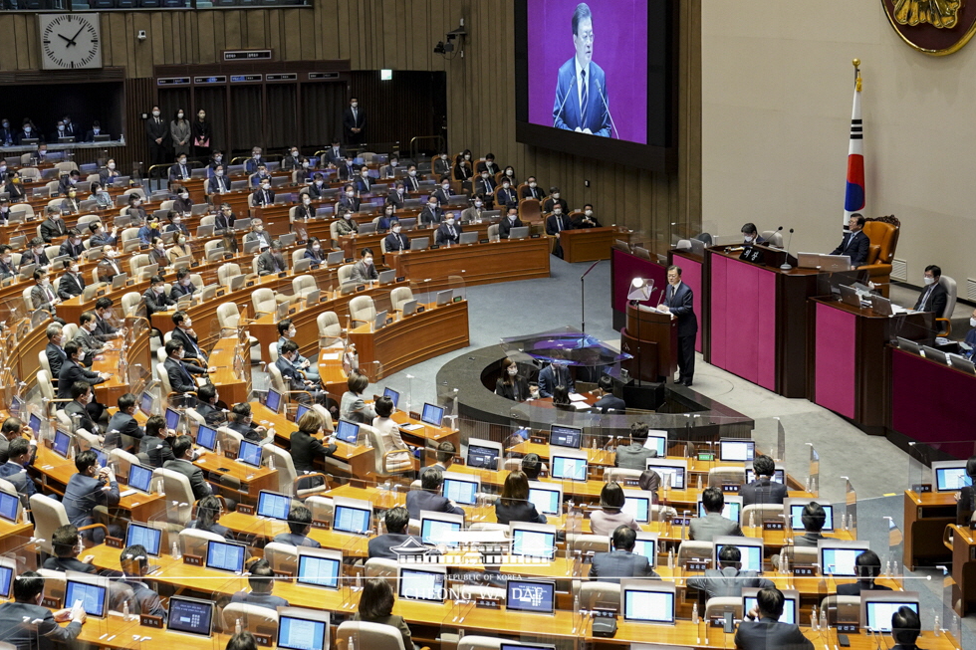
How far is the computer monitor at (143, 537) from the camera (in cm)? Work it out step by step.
Edges: (126, 533), (160, 543)
Real span ≈ 23.8 cm
Span in pixels = √((160 - 126)² + (543 - 533)²) = 35 px
Focal length ≈ 1280 px
Distance = focal length · real span / span in pixels = 1280 · 23.8 / 35 = 870.4 cm
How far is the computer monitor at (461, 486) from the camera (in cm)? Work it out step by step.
Edges: (442, 486), (478, 490)
Real span ≈ 28.8 cm
Span in pixels = √((478 - 442)² + (490 - 486)²) = 36 px
Distance = focal length · real span / span in pixels = 1280 · 28.8 / 36 = 1024.0 cm
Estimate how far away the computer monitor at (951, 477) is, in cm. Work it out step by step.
Edges: (931, 483), (972, 483)
Real span ≈ 32.9 cm
Span in pixels = 972 - 931 = 41 px
Distance = focal length · real span / span in pixels = 1280 · 32.9 / 41 = 1027.1 cm
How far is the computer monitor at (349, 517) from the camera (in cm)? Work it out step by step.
Edges: (333, 514), (371, 514)
Real span ≈ 27.5 cm
Span in pixels = 371 - 333 = 38 px
Distance = focal length · real span / span in pixels = 1280 · 27.5 / 38 = 926.3 cm
